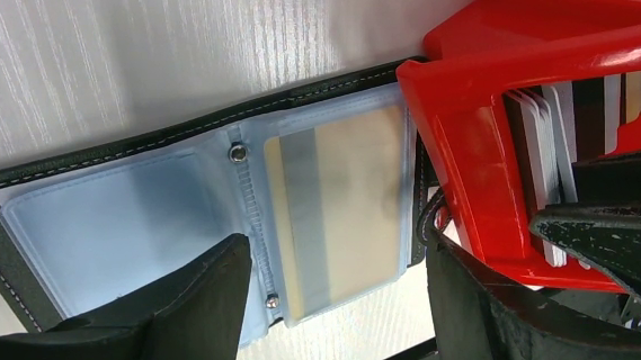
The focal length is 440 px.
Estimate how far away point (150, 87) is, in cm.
12.7
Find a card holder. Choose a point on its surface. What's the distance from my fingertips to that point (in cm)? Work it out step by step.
Where the fingertips would meet: pixel (336, 244), depth ~ 14.9 cm
Card holder: pixel (317, 180), depth ~ 16.1 cm
Forward = object depth - fingertip depth = 16.1 - 14.9 = 1.2 cm
Right of the fingertips ~ -0.7 cm
Down from the fingertips ~ -2.2 cm
Distance = sqrt(forward**2 + right**2 + down**2) = sqrt(1.2**2 + (-0.7)**2 + (-2.2)**2) = 2.6 cm
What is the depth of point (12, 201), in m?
0.12
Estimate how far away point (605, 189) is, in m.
0.15
